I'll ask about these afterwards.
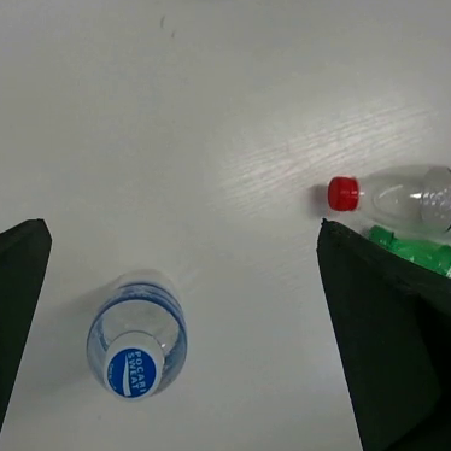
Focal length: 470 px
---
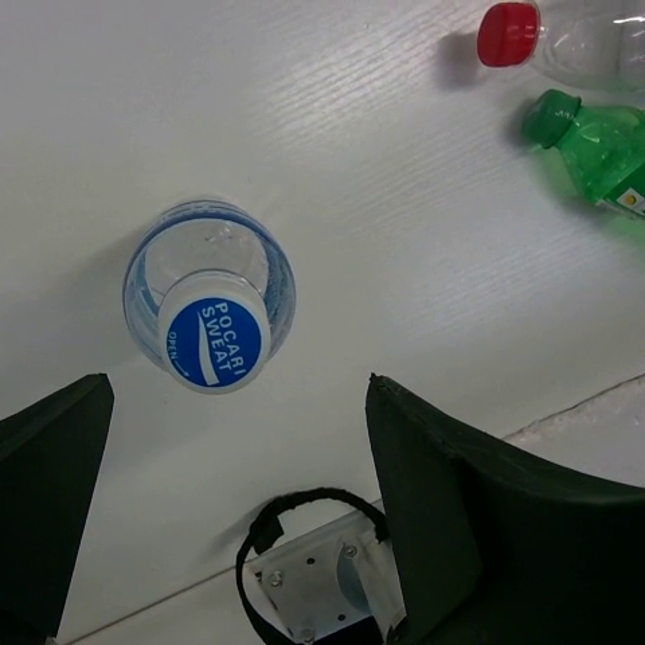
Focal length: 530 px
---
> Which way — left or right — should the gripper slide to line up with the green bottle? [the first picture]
right
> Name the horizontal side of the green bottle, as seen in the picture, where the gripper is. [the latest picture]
left
